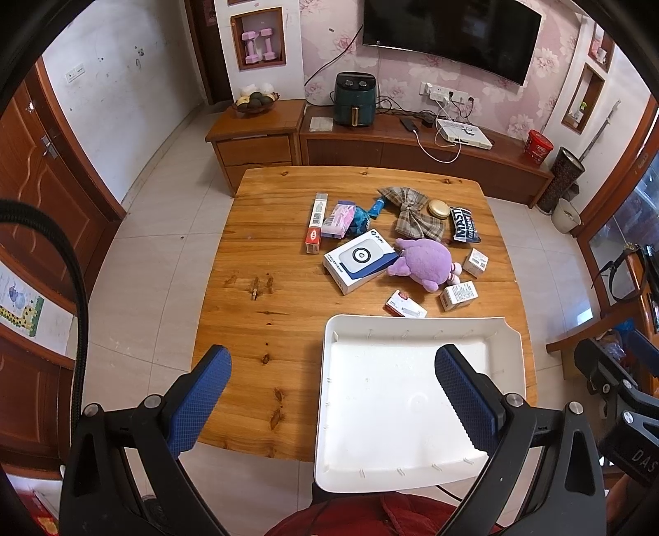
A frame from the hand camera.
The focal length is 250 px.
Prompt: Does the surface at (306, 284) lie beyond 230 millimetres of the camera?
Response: Yes.

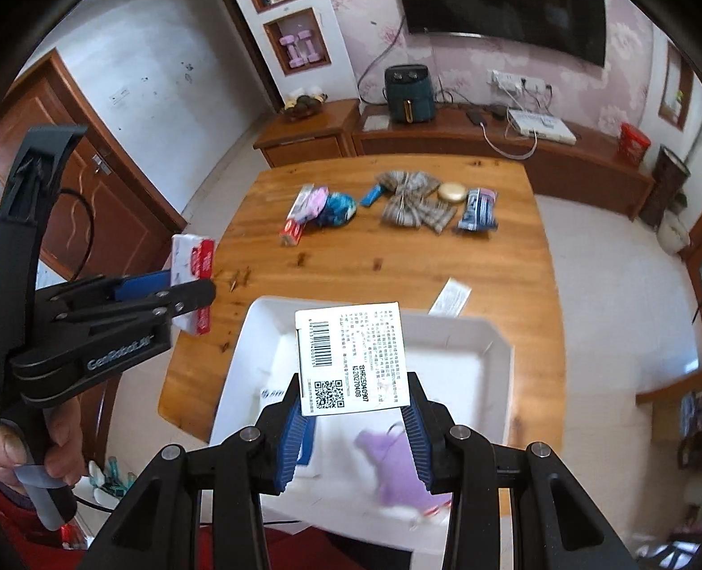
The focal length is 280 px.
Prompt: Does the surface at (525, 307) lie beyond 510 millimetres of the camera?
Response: No.

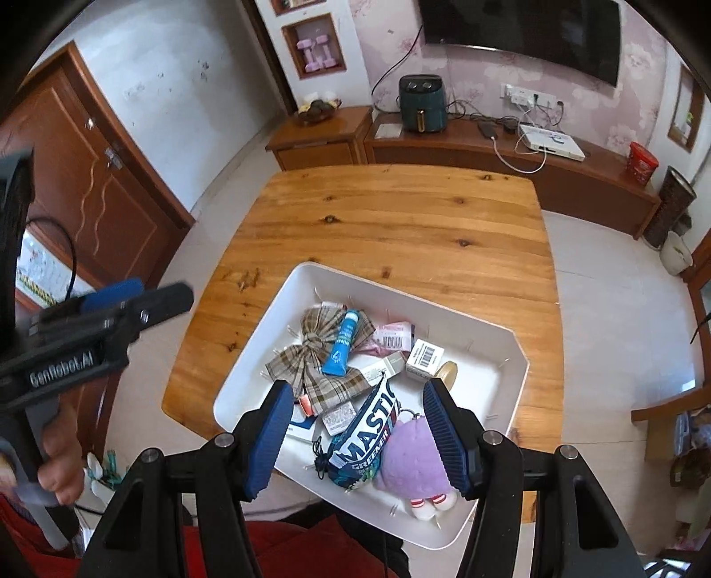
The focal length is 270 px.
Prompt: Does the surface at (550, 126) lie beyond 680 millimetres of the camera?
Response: Yes.

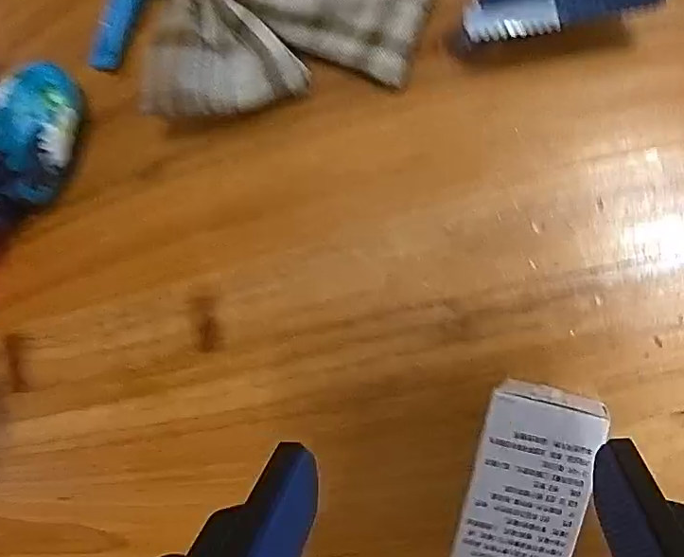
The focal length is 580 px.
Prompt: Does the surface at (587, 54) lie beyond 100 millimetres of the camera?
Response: Yes.

